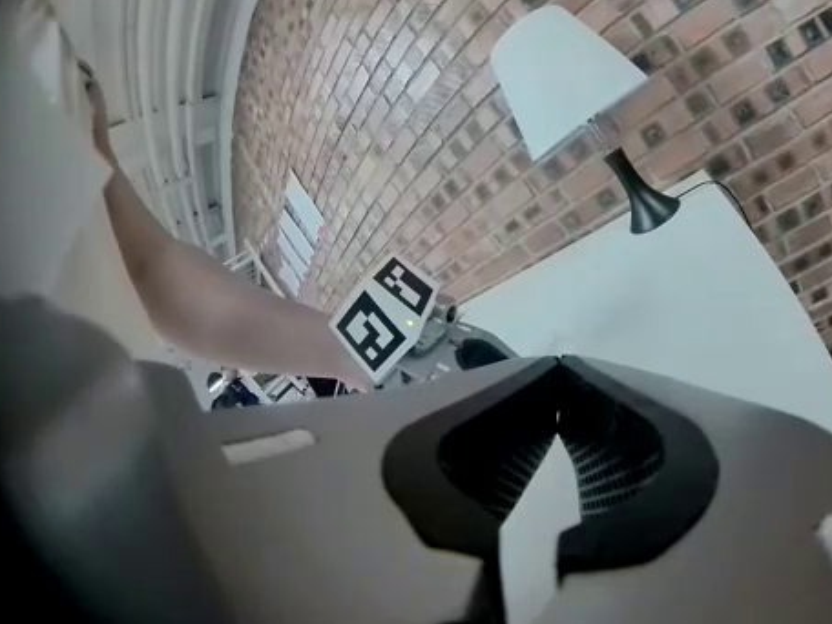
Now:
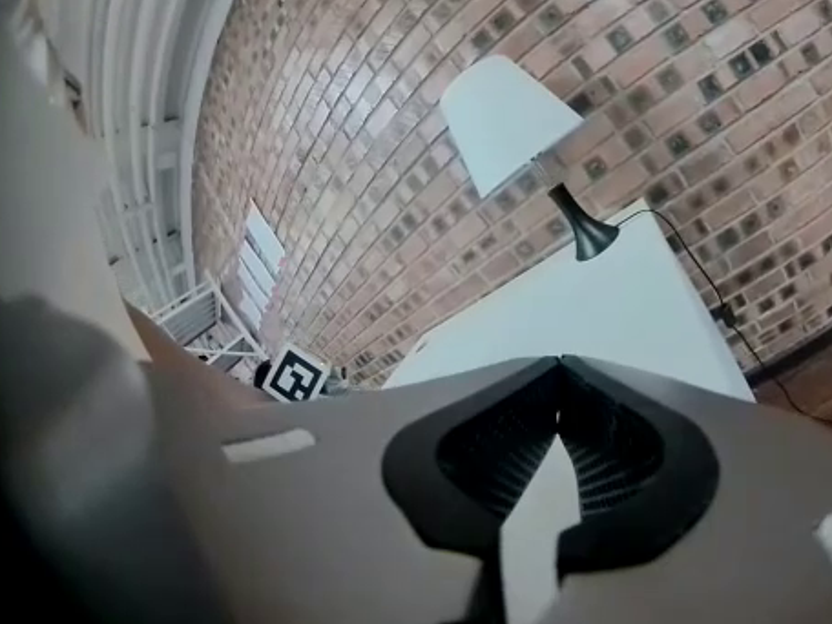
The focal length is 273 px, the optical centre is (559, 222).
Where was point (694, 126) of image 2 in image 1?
[761, 94]
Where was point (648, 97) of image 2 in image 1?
[713, 60]
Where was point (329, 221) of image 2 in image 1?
[368, 189]
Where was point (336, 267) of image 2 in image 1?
[375, 235]
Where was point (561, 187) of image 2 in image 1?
[619, 151]
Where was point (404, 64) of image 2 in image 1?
[447, 24]
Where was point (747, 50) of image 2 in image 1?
[816, 16]
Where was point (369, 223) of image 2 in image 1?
[409, 191]
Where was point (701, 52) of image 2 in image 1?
[769, 14]
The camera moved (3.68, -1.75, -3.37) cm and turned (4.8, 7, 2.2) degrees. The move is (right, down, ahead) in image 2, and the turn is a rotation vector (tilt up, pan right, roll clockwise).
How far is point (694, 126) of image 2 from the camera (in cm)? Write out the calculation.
Same point in image 1: (761, 94)
Lens distortion: too large to triangulate
Depth by eye ≈ 50.4 cm
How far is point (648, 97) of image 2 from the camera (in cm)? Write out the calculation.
Same point in image 1: (713, 60)
Lens distortion: too large to triangulate
Depth by eye ≈ 50.2 cm
